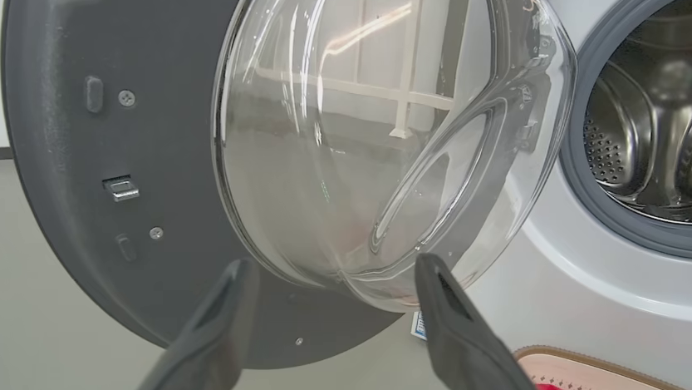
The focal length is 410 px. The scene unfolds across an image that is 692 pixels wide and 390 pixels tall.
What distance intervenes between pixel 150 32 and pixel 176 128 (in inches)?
1.49

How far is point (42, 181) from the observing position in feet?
0.466

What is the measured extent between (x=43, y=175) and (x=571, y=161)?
1.534ft

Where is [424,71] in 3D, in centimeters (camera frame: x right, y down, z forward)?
(4.6, -7.3, 23.7)

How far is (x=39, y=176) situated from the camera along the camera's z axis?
14.1cm

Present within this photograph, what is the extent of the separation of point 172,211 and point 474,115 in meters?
0.202

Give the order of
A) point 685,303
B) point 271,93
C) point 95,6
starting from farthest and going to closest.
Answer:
point 685,303, point 271,93, point 95,6

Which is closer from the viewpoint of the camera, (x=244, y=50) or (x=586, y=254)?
(x=244, y=50)

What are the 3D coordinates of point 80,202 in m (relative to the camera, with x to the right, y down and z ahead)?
(-0.101, 0.003, 0.152)

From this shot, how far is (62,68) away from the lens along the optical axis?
0.134 m

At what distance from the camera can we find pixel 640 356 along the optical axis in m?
0.486

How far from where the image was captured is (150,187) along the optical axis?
0.170 metres

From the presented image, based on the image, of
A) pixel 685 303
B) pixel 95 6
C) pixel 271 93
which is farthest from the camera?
pixel 685 303

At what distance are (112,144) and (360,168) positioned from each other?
0.121 meters

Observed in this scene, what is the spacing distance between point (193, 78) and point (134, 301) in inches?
4.07

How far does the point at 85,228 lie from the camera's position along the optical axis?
0.515 feet

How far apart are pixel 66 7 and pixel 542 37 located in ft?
0.881

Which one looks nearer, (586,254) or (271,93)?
(271,93)

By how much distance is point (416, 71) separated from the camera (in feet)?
0.766

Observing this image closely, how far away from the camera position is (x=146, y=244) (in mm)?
179

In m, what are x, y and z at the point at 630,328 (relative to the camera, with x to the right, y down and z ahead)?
(0.343, 0.162, 0.481)

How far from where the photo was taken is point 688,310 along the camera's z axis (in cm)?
45.4
